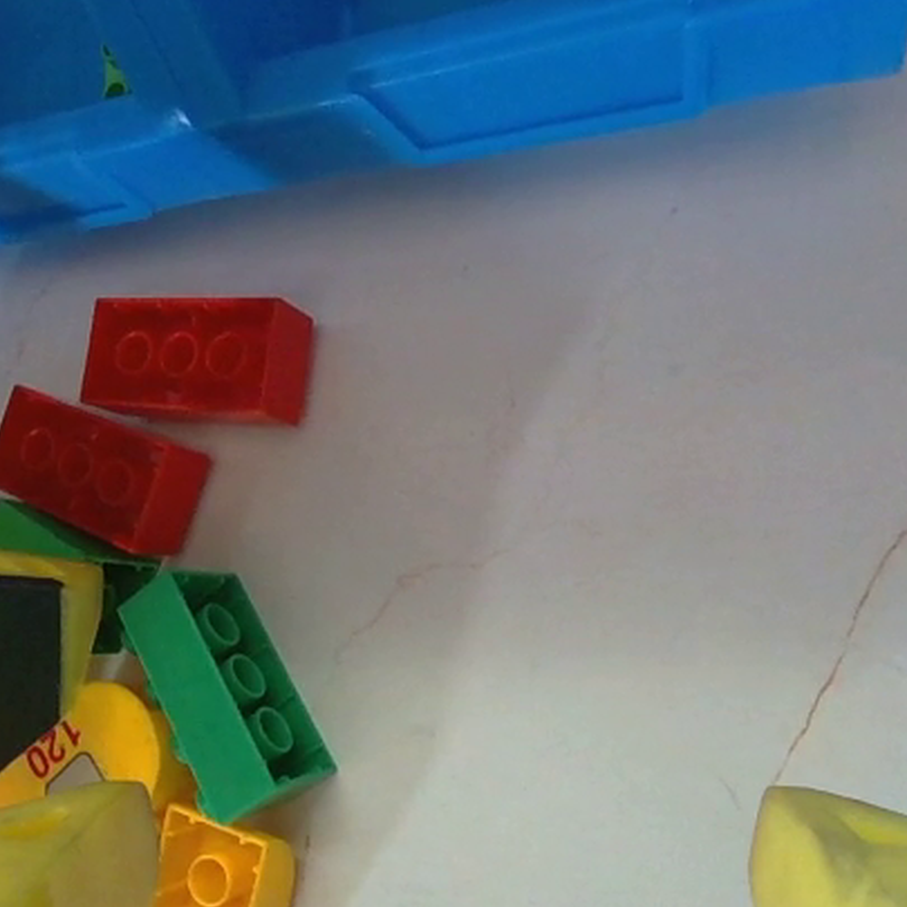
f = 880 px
<question>Sweeping the red lego located at column 86, row 469 farther from the green brick located at column 251, row 746: fingers go on which side of the red lego located at column 86, row 469, right or left, in the camera view?</question>
<answer>right</answer>
<question>Moving your eyes upward from the bottom of the picture, which do you hit first: the red lego located at column 86, row 469 or the green brick located at column 251, row 746?</question>
<answer>the green brick</answer>
<question>Would a gripper moving from the red lego located at column 86, row 469 to the green brick located at column 251, row 746 need to go rightward in the frame?</question>
<answer>yes</answer>
